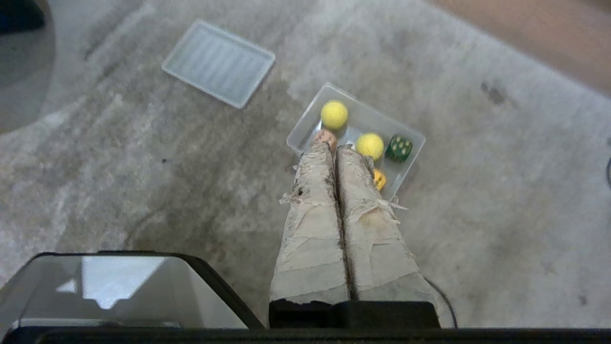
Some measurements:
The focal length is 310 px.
Q1. The tennis ball at [334, 112] width?
Options: 3.6 centimetres | 6.2 centimetres
A1. 6.2 centimetres

Q2. How far apart, point to point, are the dark green die at [399, 146] and the tennis ball at [334, 112]?
Options: 78.3 centimetres | 16.5 centimetres | 7.6 centimetres | 36.0 centimetres
A2. 16.5 centimetres

